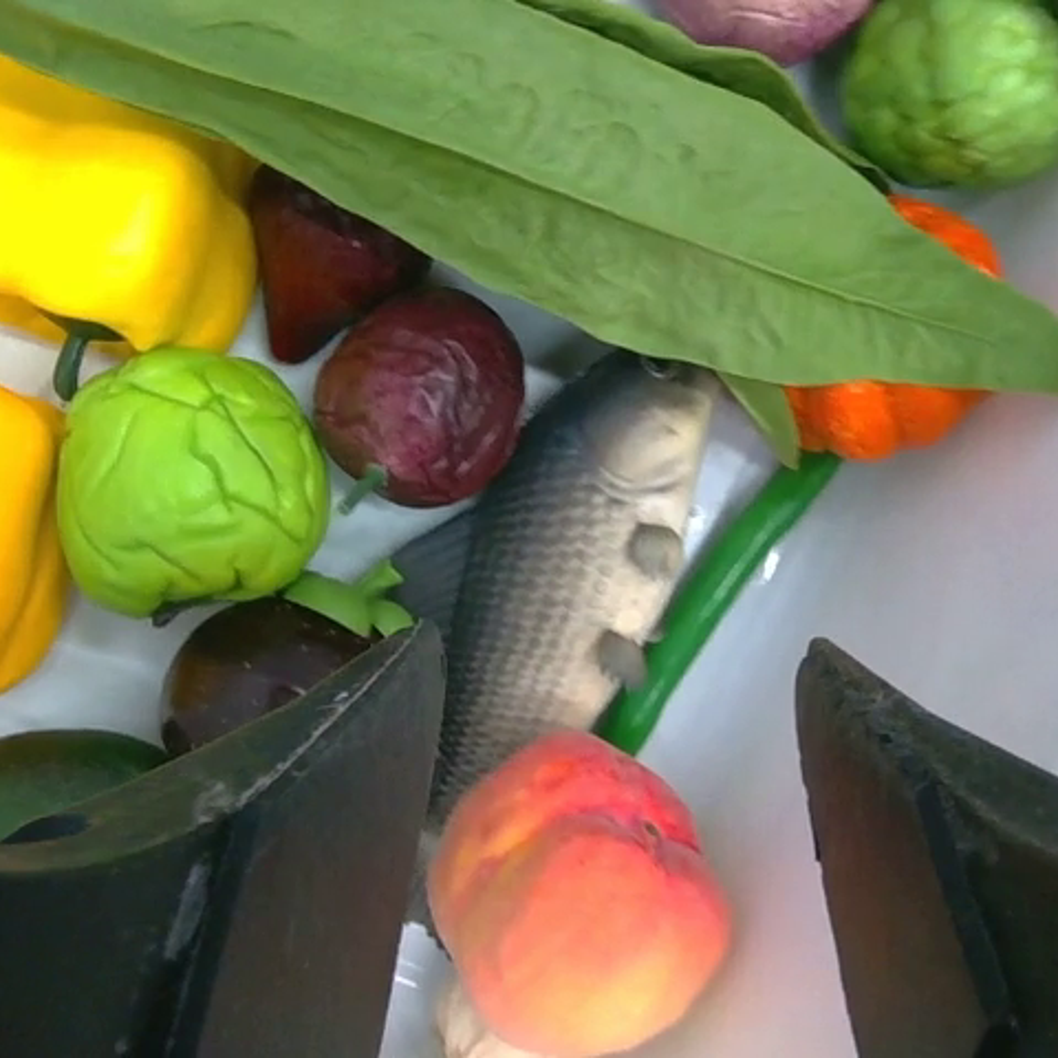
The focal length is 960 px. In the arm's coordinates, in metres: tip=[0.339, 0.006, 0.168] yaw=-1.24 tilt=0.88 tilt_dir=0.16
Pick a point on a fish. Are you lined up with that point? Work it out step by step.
Fish: pixel (543, 574)
Going straight down, the gripper lands at: (538, 600)
Gap right in the image ≈ 0.001 m
Gap up in the image ≈ 0.007 m
Image right, in the arm's axes = (cos(yaw), sin(yaw)) = (cos(-1.24), sin(-1.24)) = (0.325, -0.946)
Image up, in the arm's axes = (-sin(yaw), cos(yaw)) = (0.946, 0.325)
Move = gap right × image right + gap up × image up = 0.001 × (0.325, -0.946) + 0.007 × (0.946, 0.325) = (0.007, 0.001) m
Goal = tip + move = (0.339, 0.006) + (0.007, 0.001) = (0.346, 0.007) m
Length of the move = √(0.007² + 0.001²) = 0.007 m
Lined up (within 0.02 m)? 0.007 < 0.02, so yes
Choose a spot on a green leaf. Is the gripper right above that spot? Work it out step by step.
Green leaf: pixel (600, 181)
Going straight down, the gripper lands at: (538, 600)
Gap right in the image ≈ 0.009 m
Gap up in the image ≈ 0.098 m
Image right, in the arm's axes = (cos(yaw), sin(yaw)) = (cos(-1.24), sin(-1.24)) = (0.325, -0.946)
Image up, in the arm's axes = (-sin(yaw), cos(yaw)) = (0.946, 0.325)
Move = gap right × image right + gap up × image up = 0.009 × (0.325, -0.946) + 0.098 × (0.946, 0.325) = (0.096, 0.023) m
Goal = tip + move = (0.339, 0.006) + (0.096, 0.023) = (0.435, 0.029) m
Length of the move = √(0.096² + 0.023²) = 0.099 m
Lined up (within 0.02 m)? 0.099 ≥ 0.02, so no
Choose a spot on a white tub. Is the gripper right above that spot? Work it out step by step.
White tub: pixel (1043, 563)
Going straight down, the gripper lands at: (538, 600)
Gap right in the image ≈ 0.105 m
Gap up in the image ≈ 0.011 m
Image right, in the arm's axes = (cos(yaw), sin(yaw)) = (cos(-1.24), sin(-1.24)) = (0.325, -0.946)
Image up, in the arm's axes = (-sin(yaw), cos(yaw)) = (0.946, 0.325)
Move = gap right × image right + gap up × image up = 0.105 × (0.325, -0.946) + 0.011 × (0.946, 0.325) = (0.045, -0.096) m
Goal = tip + move = (0.339, 0.006) + (0.045, -0.096) = (0.384, -0.090) m
Length of the move = √(0.045² + (-0.096)²) = 0.106 m
Lined up (within 0.02 m)? 0.106 ≥ 0.02, so no
